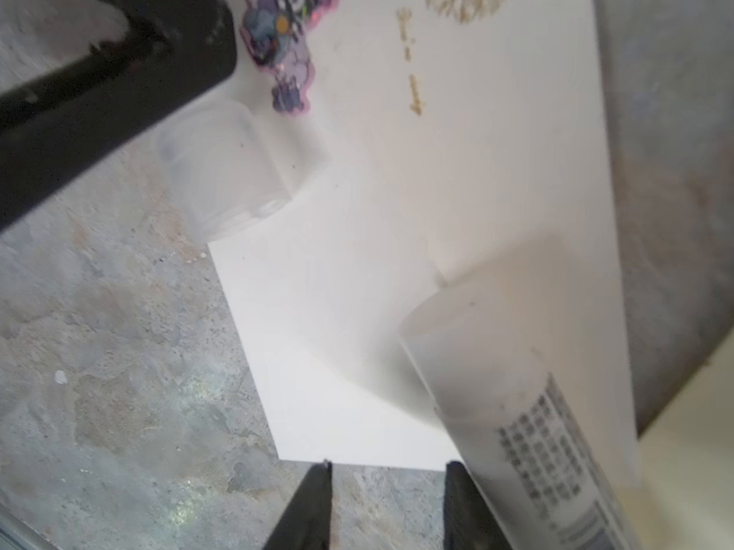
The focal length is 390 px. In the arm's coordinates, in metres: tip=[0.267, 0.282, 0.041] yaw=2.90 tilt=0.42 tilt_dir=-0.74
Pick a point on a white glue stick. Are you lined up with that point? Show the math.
White glue stick: at (501, 406)
Spot straight below the gripper: (407, 417)
Offset right in the picture ≈ 0.027 m
Offset up in the picture ≈ 0.028 m
Picture right, in the arm's axes = (cos(yaw), sin(yaw)) = (cos(2.90), sin(2.90)) = (-0.971, 0.239)
Picture up, in the arm's axes = (-sin(yaw), cos(yaw)) = (-0.239, -0.971)
Move = offset right · picture right + offset up · picture up = 0.027 · (-0.971, 0.239) + 0.028 · (-0.239, -0.971) = (-0.033, -0.021) m
New position = tip + move = (0.267, 0.282) + (-0.033, -0.021) = (0.234, 0.261) m
Distance to move = √((-0.033)² + (-0.021)²) = 0.039 m
Lined up (within 0.02 m)? 0.039 ≥ 0.02, so no
